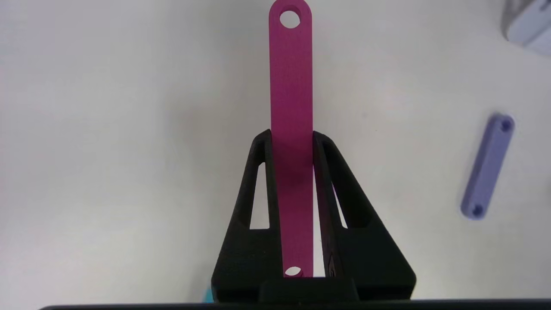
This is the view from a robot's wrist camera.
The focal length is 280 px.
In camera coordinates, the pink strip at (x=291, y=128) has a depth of 12.5 centimeters.
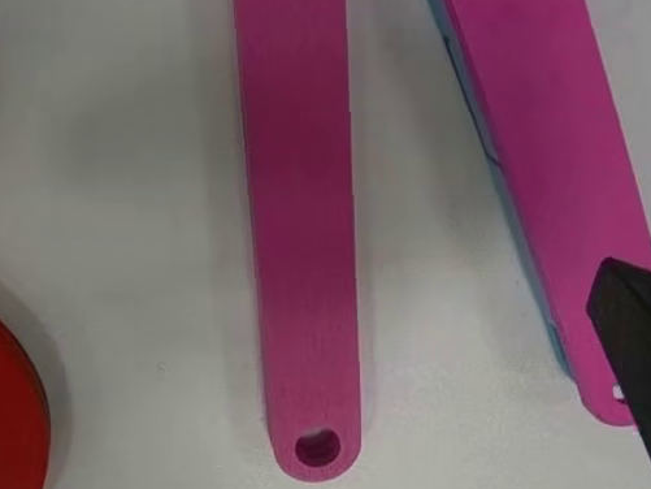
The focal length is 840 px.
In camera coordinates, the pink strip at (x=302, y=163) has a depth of 15.0 centimeters.
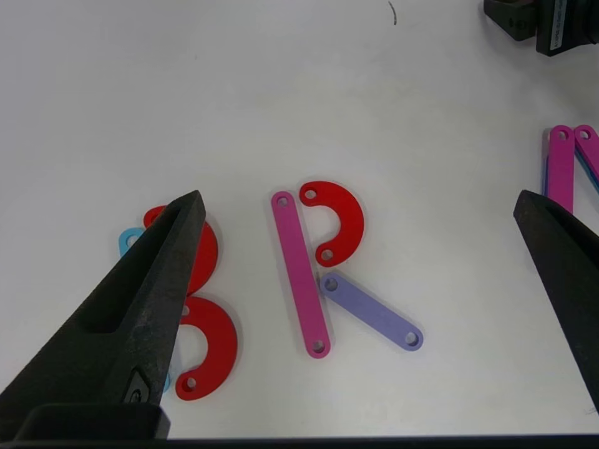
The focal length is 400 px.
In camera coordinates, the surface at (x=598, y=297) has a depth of 8.0 centimeters.
